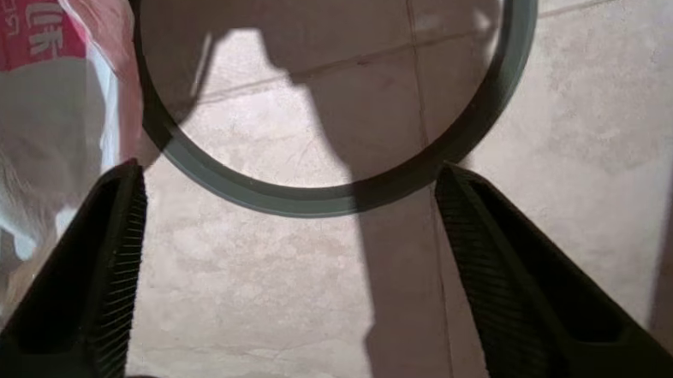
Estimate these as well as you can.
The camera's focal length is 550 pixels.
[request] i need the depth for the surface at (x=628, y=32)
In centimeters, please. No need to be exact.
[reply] Close to 38 centimeters.
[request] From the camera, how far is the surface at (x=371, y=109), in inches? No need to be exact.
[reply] I'd say 15 inches.
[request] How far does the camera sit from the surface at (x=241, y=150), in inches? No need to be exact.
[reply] Estimated at 16 inches.
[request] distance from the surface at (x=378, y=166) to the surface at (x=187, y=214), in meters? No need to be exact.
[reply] Close to 0.15 meters.
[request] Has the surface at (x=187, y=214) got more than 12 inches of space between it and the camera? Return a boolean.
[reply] true
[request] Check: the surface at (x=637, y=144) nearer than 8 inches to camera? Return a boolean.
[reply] false
